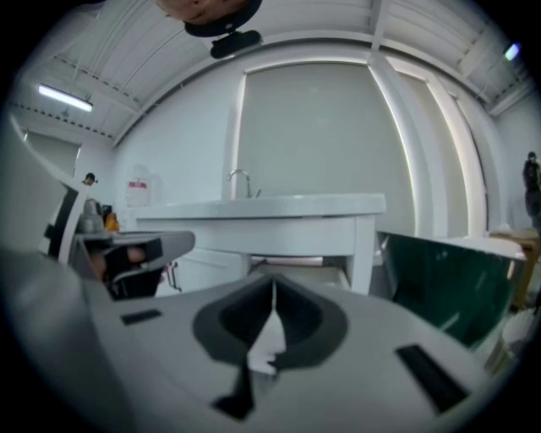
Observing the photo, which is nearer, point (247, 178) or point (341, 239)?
point (341, 239)

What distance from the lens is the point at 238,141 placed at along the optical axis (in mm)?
1071

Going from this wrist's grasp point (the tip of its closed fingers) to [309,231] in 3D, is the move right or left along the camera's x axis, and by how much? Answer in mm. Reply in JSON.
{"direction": "right", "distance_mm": 90}

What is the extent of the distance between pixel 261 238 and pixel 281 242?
5.2 centimetres

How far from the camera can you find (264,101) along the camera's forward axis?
103.3cm

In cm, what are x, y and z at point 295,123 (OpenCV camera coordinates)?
(18.5, -75.4, 95.6)

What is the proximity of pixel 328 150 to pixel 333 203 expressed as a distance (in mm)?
829

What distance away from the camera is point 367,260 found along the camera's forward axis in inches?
9.86

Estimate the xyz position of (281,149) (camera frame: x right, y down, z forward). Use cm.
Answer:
(6.5, -51.1, 97.5)

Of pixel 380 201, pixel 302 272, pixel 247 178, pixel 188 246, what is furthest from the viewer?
pixel 247 178

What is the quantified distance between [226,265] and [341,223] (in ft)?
1.049

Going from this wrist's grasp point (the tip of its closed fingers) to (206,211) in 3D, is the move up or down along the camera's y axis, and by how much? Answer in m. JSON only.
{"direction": "up", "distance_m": 0.053}

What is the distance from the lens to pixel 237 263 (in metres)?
0.324

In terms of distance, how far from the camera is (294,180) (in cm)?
94.4

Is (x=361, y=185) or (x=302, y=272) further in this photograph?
(x=361, y=185)

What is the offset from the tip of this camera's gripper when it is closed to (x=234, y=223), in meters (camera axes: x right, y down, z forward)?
(-0.098, -0.021, 0.221)

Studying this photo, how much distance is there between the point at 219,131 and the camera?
921 millimetres

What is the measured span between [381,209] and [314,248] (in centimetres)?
18.5

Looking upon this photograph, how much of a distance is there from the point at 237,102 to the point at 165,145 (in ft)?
3.145

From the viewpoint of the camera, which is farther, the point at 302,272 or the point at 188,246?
the point at 302,272

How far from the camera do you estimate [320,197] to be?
0.898 ft

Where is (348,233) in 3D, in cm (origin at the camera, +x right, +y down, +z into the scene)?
(17.1, 5.1, 26.5)

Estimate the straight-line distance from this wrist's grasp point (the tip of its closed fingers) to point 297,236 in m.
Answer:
0.195

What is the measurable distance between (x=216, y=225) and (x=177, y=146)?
131.4 centimetres

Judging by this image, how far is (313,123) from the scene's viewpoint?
922 millimetres

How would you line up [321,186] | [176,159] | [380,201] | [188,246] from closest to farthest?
[188,246] < [380,201] < [321,186] < [176,159]

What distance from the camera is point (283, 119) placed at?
0.981 meters
